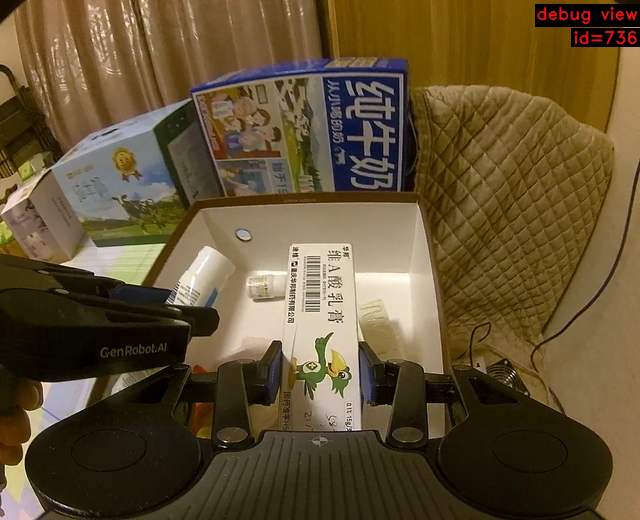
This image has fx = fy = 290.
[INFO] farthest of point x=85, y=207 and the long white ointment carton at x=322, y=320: Point x=85, y=207
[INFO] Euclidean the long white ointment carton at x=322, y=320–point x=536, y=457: 10.8 centimetres
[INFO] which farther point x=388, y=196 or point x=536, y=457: Point x=388, y=196
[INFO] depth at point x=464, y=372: 8.1 centimetres
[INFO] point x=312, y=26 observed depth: 82.1 centimetres
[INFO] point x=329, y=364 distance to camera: 12.5 centimetres
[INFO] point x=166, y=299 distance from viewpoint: 18.2 centimetres
